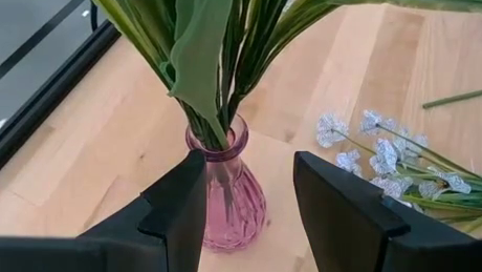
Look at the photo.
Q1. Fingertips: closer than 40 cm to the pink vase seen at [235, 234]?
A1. Yes

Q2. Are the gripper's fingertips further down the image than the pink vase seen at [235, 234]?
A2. No

